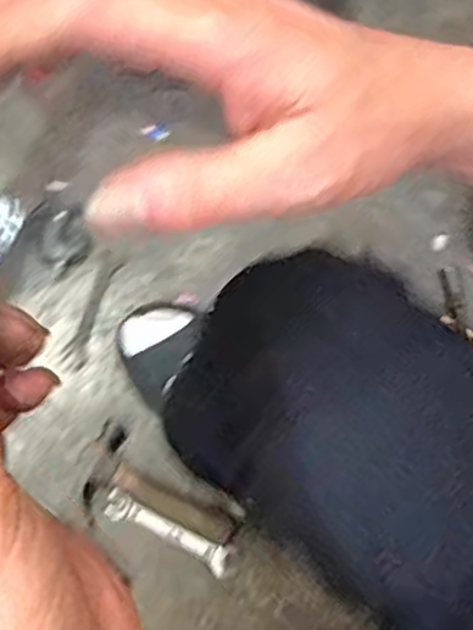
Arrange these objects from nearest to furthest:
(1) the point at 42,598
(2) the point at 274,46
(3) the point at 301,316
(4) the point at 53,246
(1) the point at 42,598, (2) the point at 274,46, (3) the point at 301,316, (4) the point at 53,246

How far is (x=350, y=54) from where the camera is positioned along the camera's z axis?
0.221 metres

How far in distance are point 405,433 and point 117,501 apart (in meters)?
0.404

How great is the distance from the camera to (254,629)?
2.558 feet

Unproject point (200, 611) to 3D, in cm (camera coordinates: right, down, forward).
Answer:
(-3.7, 29.5, 78.3)

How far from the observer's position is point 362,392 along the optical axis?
0.508 metres

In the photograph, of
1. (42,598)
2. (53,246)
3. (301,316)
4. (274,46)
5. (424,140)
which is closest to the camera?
(42,598)

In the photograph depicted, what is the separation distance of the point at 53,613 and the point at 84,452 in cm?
65.0

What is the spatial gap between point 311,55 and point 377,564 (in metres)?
0.341

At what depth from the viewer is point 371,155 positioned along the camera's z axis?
0.228 meters

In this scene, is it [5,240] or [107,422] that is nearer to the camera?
[5,240]

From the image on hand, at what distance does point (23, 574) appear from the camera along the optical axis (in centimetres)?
18.7

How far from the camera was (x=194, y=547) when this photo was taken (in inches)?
31.60

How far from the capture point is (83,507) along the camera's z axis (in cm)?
79.9

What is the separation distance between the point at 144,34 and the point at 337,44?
0.058 metres

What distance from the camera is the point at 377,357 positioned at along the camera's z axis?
1.647 feet

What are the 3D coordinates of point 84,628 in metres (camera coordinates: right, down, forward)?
(-0.040, 0.082, 0.205)

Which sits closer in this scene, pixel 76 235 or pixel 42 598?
pixel 42 598

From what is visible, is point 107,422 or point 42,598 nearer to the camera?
point 42,598

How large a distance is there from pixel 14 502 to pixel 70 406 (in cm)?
68.0

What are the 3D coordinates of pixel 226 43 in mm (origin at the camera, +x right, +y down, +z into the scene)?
(-3, -76, 206)

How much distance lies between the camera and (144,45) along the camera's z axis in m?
0.202
